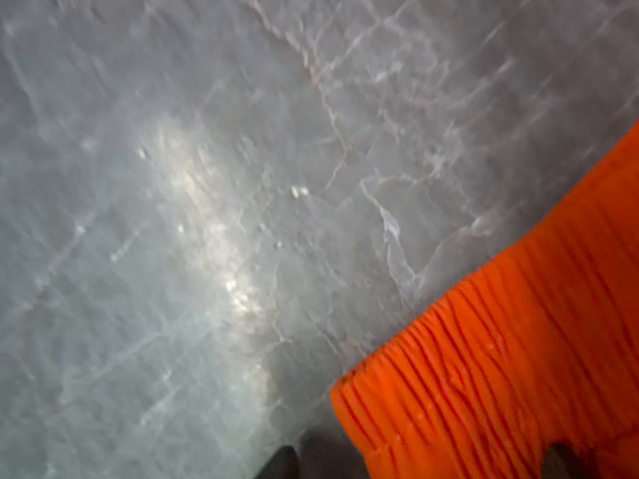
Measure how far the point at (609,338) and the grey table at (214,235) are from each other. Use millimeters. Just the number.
92
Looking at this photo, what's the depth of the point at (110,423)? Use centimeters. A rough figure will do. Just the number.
11
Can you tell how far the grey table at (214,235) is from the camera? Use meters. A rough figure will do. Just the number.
0.10
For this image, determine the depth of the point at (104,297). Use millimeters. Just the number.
110
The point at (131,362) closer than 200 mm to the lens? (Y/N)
Y
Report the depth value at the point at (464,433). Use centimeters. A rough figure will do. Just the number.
9
